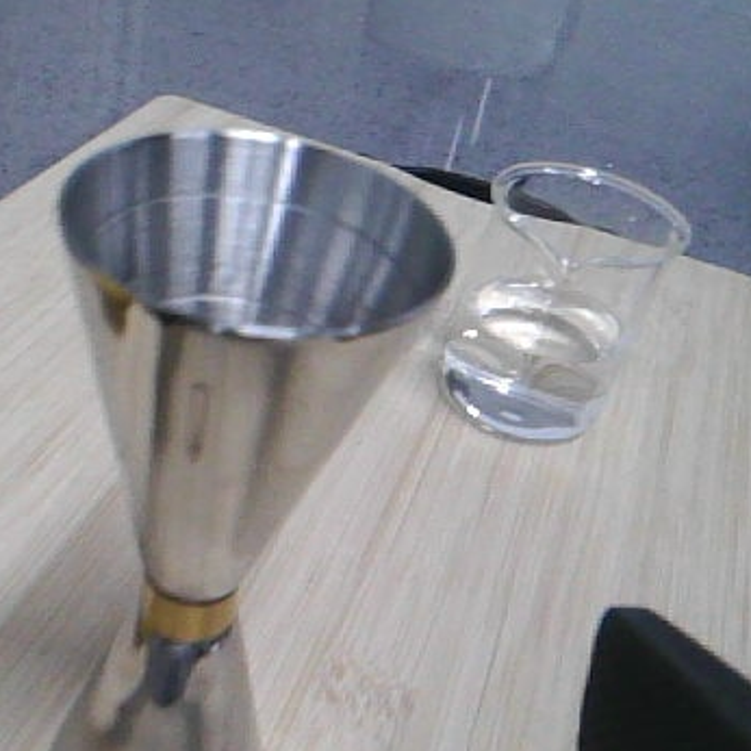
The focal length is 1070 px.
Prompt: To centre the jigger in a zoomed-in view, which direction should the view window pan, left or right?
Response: left

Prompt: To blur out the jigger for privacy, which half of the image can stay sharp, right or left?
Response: right

